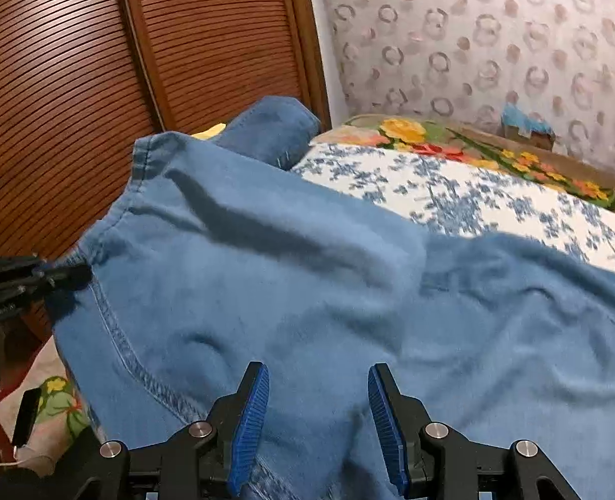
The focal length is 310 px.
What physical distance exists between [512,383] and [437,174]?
0.266 metres

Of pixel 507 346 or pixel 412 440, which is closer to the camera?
pixel 412 440

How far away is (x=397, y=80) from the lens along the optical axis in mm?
1895

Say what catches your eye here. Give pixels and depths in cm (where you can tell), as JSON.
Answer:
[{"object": "blue floral bedspread", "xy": [497, 202], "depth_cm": 29.0}, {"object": "wooden slatted wardrobe", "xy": [70, 76]}, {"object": "flowered blanket", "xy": [472, 146], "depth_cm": 107.6}]

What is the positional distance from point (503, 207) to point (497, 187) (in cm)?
4.5

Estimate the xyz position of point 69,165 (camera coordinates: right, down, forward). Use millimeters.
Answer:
(-581, -236, 621)

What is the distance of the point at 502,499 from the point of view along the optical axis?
2.00 inches

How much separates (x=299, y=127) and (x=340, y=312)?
316 mm

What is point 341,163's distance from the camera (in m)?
0.398

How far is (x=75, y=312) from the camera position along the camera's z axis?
18.4cm

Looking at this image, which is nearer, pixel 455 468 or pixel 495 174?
pixel 455 468

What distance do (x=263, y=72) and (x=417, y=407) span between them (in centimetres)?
120.8

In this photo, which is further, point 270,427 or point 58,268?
point 58,268

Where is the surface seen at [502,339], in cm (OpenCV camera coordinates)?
(11.4, 4.8, 15.8)

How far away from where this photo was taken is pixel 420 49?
166.5cm

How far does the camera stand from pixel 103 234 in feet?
0.709

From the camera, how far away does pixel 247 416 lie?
83mm

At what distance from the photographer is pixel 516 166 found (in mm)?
930
